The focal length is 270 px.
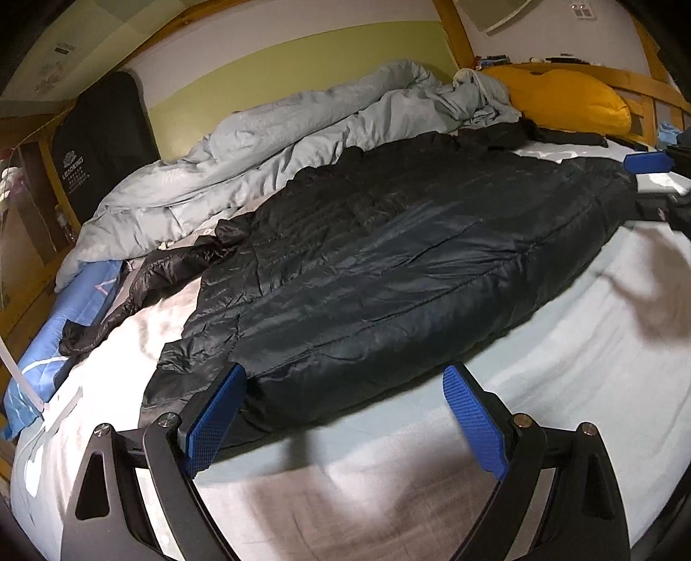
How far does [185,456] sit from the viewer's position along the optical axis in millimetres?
56

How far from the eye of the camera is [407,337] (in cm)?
11.5

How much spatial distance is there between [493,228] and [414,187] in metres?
0.212

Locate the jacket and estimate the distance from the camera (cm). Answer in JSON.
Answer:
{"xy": [388, 258], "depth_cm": 15.8}

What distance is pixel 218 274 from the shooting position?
0.315 metres

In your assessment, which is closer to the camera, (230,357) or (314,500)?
(314,500)

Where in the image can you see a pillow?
(561, 99)

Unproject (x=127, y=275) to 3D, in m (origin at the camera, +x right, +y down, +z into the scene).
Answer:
(-0.699, -0.048, 0.642)

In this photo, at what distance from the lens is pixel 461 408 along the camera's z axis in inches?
3.52

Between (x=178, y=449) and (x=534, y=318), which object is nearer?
(x=178, y=449)

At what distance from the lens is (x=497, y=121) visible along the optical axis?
649 millimetres

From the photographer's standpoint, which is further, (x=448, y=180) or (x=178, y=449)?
(x=448, y=180)

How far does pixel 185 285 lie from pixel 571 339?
0.458 m

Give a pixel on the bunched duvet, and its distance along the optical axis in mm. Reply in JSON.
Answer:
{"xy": [302, 138], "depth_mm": 625}

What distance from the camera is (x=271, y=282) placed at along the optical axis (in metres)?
0.243

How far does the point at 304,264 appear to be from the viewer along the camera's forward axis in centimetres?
25.0

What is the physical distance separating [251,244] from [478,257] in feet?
1.105

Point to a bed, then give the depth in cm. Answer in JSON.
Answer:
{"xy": [561, 388], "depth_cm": 9.6}

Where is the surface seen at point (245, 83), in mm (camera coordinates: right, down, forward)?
(-391, -810, 753)

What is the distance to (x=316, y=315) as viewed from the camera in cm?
14.0

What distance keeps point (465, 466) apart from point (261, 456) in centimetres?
10.9

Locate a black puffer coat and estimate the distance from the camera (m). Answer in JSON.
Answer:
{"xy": [410, 268], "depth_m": 0.143}
